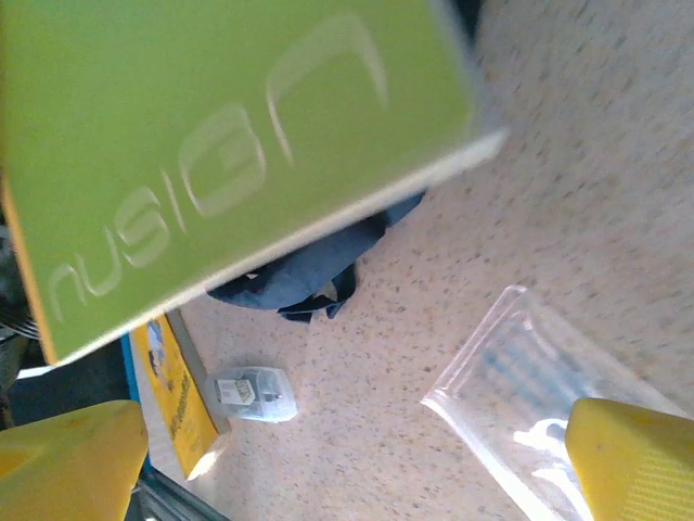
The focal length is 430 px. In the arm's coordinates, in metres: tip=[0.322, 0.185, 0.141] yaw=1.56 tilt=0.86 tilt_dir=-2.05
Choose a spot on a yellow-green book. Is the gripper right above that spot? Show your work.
Yellow-green book: at (217, 141)
Spot straight below the gripper: (567, 320)
Offset right in the picture: about -0.010 m
Offset up in the picture: about 0.059 m
Picture right, in the arm's axes = (cos(yaw), sin(yaw)) = (cos(1.56), sin(1.56)) = (0.011, 1.000)
Picture up, in the arm's axes = (-sin(yaw), cos(yaw)) = (-1.000, 0.011)
Move = offset right * picture right + offset up * picture up = -0.010 * (0.011, 1.000) + 0.059 * (-1.000, 0.011) = (-0.059, -0.009) m
Target = tip + move = (0.322, 0.185) + (-0.059, -0.009) = (0.263, 0.176) m
Distance to move = sqrt((-0.059)^2 + (-0.009)^2) = 0.060 m
Lined up (within 0.02 m)? 0.060 >= 0.02, so no
